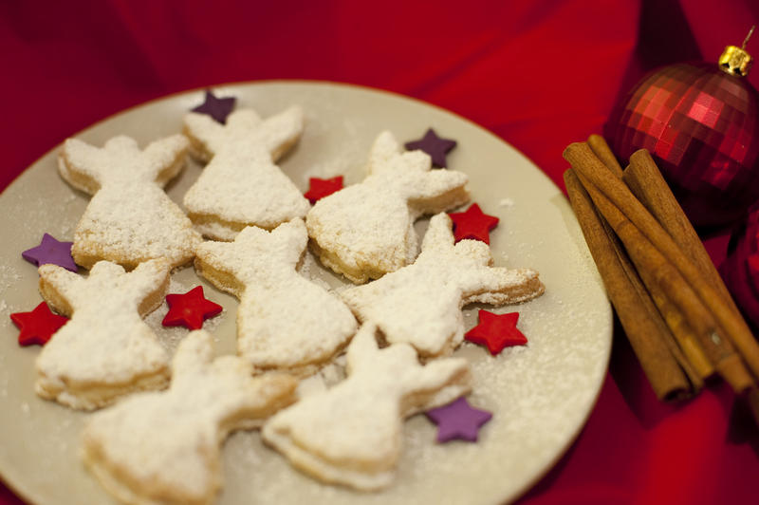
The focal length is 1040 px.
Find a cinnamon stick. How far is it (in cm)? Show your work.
Location: (630, 302)
Edges: (565, 173), (677, 397)
Span in pixels = sqrt((677 - 565)^2 + (397 - 173)^2) = 250 px
Real span: about 7.1 cm
Distance = focal length * real span / span in pixels = 1040 * 7.1 / 250 = 29.5 cm
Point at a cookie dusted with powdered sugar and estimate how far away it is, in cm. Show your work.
Location: (439, 291)
Edges: (358, 316), (534, 271)
Span in pixels = sqrt((534 - 358)^2 + (316 - 271)^2) = 182 px
Real span: about 5.3 cm
Distance = focal length * real span / span in pixels = 1040 * 5.3 / 182 = 30.3 cm
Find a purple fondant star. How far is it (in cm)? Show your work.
Location: (458, 420)
Edges: (430, 420), (490, 420)
Span in pixels = 490 - 430 = 60 px
Real span: about 1.6 cm
Distance = focal length * real span / span in pixels = 1040 * 1.6 / 60 = 27.7 cm
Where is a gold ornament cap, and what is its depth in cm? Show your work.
Location: (736, 59)
Edges: (729, 73), (753, 27)
Span in pixels = sqrt((753 - 729)^2 + (73 - 27)^2) = 52 px
Real span: about 1.6 cm
Distance = focal length * real span / span in pixels = 1040 * 1.6 / 52 = 32.0 cm
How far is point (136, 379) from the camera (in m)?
0.279
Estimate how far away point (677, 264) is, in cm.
29.4
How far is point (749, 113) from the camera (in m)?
0.310
